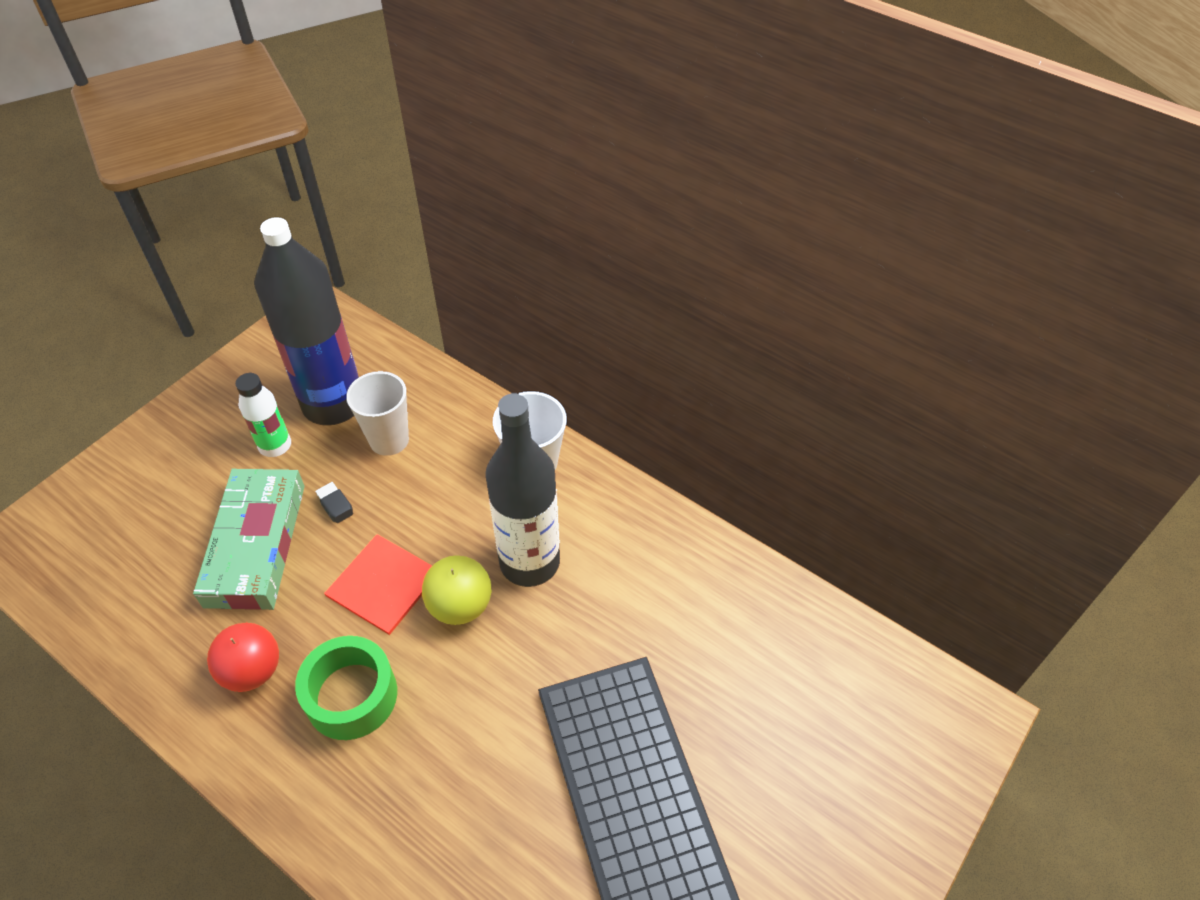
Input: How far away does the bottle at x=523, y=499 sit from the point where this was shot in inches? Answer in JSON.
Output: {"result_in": 41.1}
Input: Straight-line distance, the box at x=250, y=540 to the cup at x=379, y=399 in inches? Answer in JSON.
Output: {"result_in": 9.8}
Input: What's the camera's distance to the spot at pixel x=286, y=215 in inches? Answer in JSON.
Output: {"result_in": 104.1}
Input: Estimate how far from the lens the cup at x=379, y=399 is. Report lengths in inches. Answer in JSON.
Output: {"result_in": 51.4}
